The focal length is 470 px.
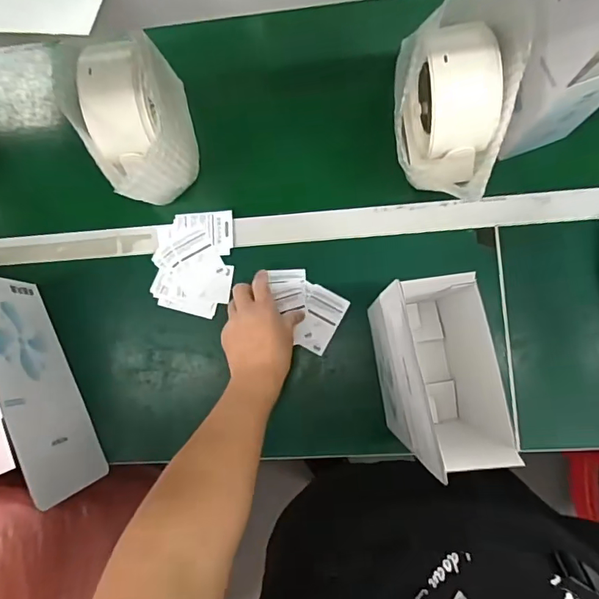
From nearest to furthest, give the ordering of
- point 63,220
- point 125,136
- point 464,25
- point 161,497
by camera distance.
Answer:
point 161,497
point 464,25
point 125,136
point 63,220

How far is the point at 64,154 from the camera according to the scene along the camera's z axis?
29.62 inches

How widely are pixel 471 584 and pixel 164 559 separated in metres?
0.195

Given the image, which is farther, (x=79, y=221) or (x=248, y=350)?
(x=79, y=221)

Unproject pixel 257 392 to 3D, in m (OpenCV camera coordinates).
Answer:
(-0.044, 0.097, 0.491)

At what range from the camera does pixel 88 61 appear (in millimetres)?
524

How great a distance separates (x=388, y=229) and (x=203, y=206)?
0.331 meters

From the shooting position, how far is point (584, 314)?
0.675m

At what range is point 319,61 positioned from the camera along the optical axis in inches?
33.98

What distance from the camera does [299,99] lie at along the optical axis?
34.78 inches

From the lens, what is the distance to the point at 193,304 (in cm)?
66.5

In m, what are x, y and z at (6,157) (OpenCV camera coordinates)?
(-0.461, -0.223, 0.721)

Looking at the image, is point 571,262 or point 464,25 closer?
point 464,25

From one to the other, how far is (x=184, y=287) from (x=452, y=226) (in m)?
0.382

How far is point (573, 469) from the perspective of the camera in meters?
1.191

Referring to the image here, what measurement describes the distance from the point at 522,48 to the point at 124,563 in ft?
1.831

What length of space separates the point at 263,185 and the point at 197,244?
0.265 metres

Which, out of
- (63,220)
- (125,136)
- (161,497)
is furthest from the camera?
(63,220)

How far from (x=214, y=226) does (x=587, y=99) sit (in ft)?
1.549

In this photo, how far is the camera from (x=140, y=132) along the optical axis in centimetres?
54.0

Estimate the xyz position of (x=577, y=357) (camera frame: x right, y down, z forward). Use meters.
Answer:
(0.392, 0.082, 0.693)

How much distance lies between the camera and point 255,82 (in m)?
0.849

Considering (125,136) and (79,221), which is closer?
(125,136)
